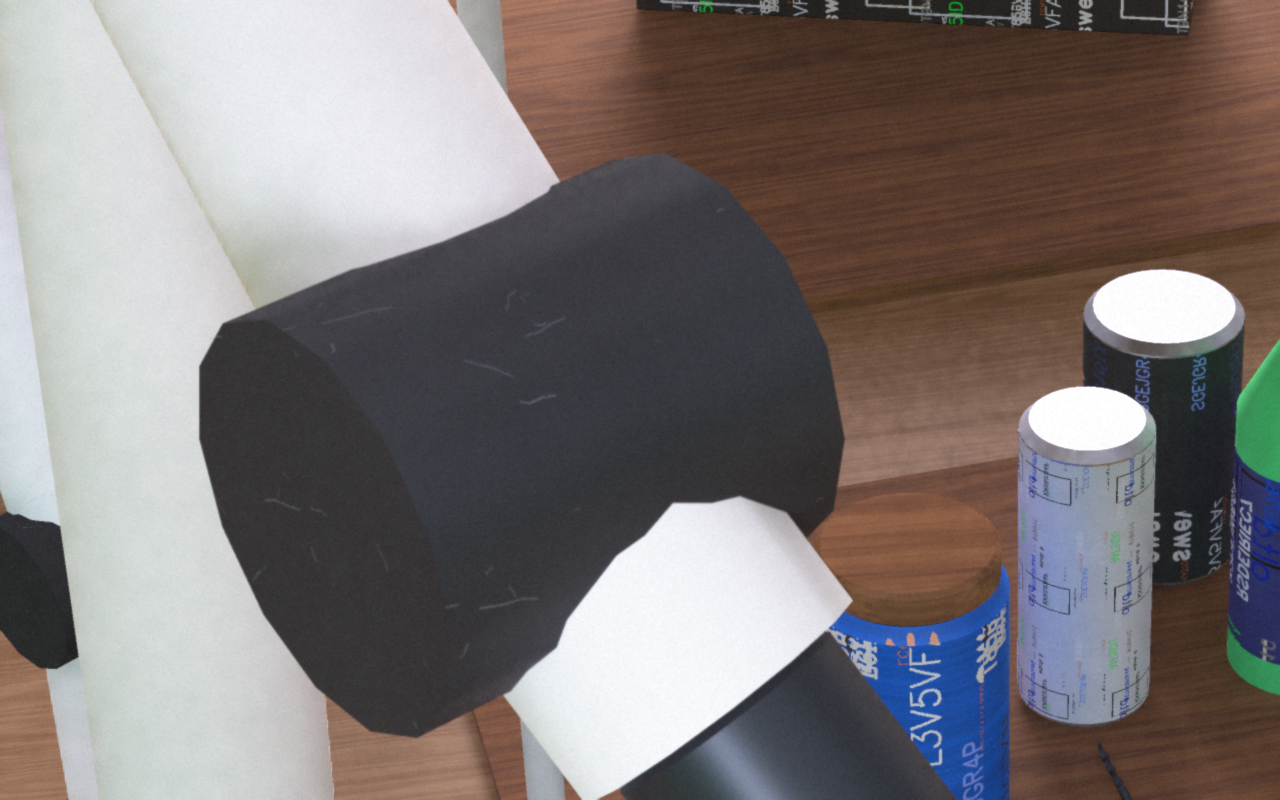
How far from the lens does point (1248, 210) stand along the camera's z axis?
1.244 m

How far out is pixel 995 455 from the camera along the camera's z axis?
1655 mm

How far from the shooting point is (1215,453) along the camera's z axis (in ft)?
4.977

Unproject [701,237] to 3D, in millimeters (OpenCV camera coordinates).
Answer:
(13, -34, 763)

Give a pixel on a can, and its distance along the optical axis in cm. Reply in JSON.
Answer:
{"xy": [1085, 555], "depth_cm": 142.3}

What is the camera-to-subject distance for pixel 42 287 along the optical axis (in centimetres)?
99.8

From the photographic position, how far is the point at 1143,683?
1472mm

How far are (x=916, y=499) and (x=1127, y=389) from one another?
0.528 feet

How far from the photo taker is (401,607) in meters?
0.737

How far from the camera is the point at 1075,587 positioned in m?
1.432

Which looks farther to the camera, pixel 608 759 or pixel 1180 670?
pixel 1180 670

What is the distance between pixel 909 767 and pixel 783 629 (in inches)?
1.70

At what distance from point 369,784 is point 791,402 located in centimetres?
74.6

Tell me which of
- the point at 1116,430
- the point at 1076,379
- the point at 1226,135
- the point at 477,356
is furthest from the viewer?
the point at 1076,379

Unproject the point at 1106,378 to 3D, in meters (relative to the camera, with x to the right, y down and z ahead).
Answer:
(0.192, -0.009, 1.504)

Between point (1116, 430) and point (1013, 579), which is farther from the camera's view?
point (1013, 579)

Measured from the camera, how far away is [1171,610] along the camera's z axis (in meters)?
1.537

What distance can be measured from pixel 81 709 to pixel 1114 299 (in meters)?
0.463
